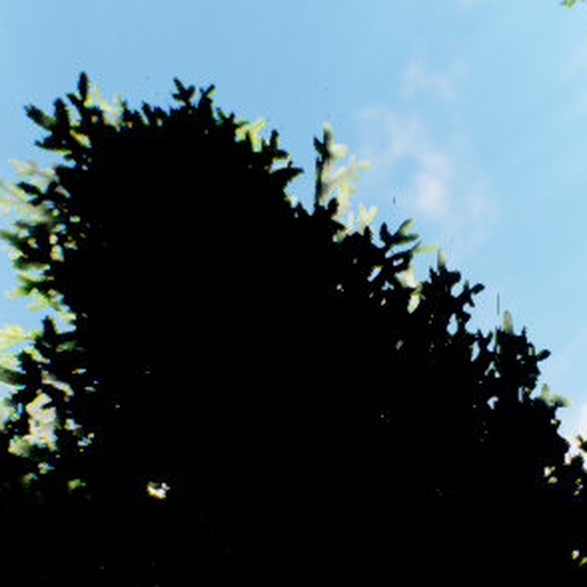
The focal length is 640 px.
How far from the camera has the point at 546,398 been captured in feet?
15.9

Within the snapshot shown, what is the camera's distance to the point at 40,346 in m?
4.43

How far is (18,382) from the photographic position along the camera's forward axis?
15.0ft

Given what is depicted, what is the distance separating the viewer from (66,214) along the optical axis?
7.52 meters

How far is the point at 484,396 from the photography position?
3142mm

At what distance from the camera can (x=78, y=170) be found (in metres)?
5.85

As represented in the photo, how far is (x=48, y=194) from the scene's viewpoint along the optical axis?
5498 millimetres
